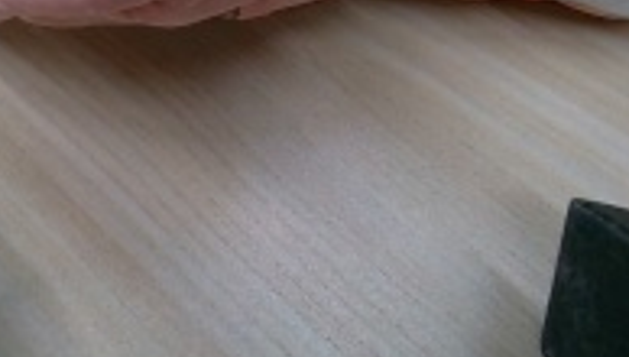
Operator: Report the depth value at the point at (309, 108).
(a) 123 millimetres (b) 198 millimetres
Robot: (a) 123 millimetres
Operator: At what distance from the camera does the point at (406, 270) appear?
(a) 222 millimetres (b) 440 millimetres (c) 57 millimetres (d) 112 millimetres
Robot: (d) 112 millimetres
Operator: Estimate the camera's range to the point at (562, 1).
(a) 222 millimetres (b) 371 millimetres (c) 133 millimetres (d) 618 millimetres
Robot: (c) 133 millimetres
